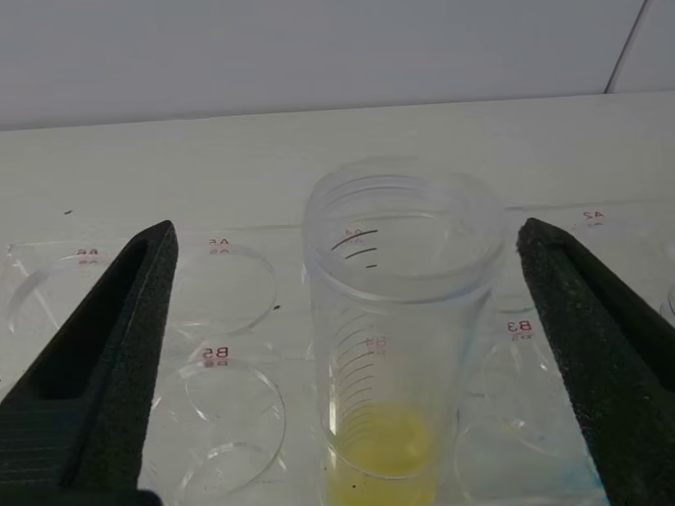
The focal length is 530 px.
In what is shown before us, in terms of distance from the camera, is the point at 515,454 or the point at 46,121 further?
the point at 46,121

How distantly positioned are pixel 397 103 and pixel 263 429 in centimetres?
22.8

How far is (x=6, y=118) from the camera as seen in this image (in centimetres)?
30.4

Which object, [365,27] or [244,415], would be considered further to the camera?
[365,27]

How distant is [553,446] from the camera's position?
0.185 m

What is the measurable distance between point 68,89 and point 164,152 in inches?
2.69

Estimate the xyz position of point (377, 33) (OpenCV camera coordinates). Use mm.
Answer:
(22, -126, 302)

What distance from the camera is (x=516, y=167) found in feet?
0.977

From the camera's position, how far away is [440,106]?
13.33 inches

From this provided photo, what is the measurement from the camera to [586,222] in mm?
269

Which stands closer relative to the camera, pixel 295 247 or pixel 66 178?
pixel 295 247

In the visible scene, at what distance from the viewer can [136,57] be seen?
0.954ft

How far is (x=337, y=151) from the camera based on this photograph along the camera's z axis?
30.3 centimetres

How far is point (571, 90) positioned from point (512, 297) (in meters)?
0.187

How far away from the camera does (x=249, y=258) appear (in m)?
0.244

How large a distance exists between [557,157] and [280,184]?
0.158 meters

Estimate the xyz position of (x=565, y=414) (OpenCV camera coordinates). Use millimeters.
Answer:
(82, 58, 194)
